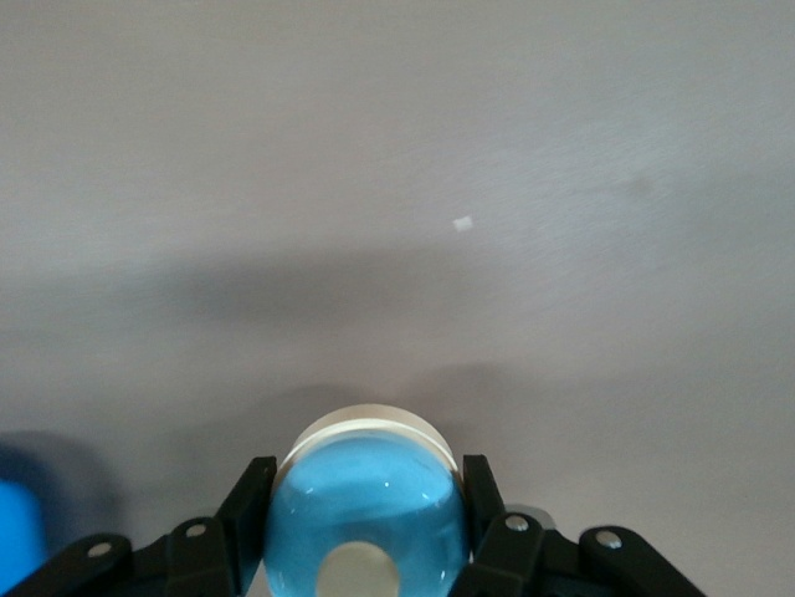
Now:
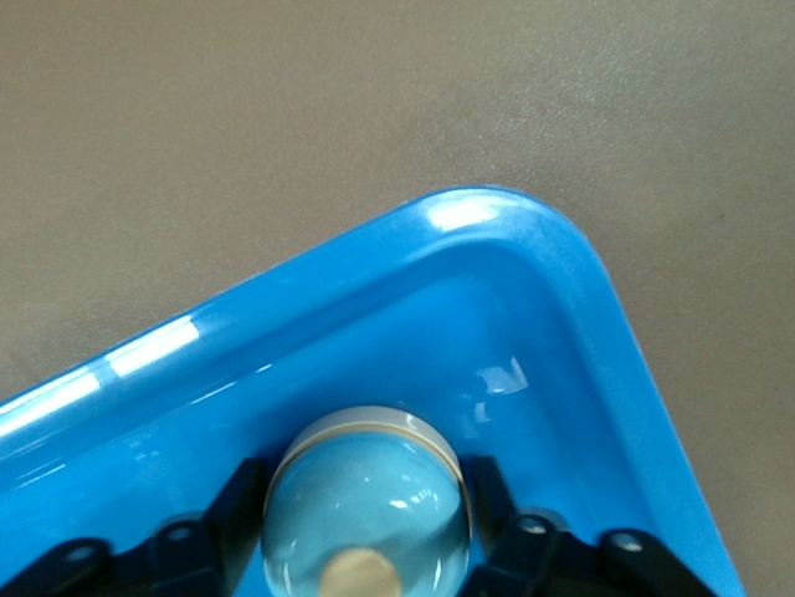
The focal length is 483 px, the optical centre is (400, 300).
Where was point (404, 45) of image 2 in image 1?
[12, 321]
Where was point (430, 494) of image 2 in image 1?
moved
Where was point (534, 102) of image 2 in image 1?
[89, 391]
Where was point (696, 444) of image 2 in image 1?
out of view
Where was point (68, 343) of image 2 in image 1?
out of view
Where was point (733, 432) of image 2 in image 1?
out of view
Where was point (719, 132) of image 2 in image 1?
[211, 459]
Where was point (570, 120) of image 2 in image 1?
[110, 412]
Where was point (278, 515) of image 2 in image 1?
moved
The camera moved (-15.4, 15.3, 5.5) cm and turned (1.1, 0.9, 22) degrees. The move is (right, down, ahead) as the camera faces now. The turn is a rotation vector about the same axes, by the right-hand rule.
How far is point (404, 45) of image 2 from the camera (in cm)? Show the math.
Match in image 1: (12, 321)
Lens distortion: small
Without the rotation = (12, 321) rotated by (-1.1, -0.9, -22) degrees = (37, 478)
Disparity in y = 478 − 45 = 433 px
Pixels from centre = 478 − 300 = 178 px
Depth = (focal length × move down − pixels from centre × move ahead) / disparity = (483 × 15.3 − 178 × 5.5) / 433 = (7389.9 − 979) / 433 = 6410.9 / 433 = 14.8 cm
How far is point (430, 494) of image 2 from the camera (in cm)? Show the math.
Match in image 1: it moved, so can't triangulate
Depth ≈ 12.6 cm
